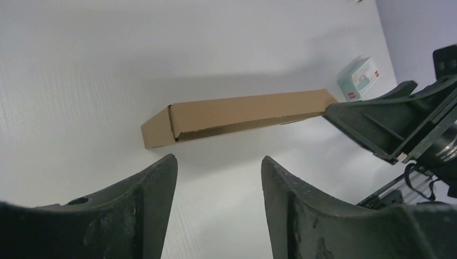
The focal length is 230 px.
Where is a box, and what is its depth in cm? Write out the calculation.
Position in the image: (356, 81)
Edge pixels: (349, 69), (368, 88)
Span in pixels = √((368 - 349)² + (88 - 69)²) = 27 px
Physical span ≈ 6.1 cm
Depth = focal length · physical span / span in pixels = 230 · 6.1 / 27 = 52.0 cm
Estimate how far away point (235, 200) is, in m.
0.346
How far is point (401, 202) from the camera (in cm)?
54.5
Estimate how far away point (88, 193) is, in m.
0.258
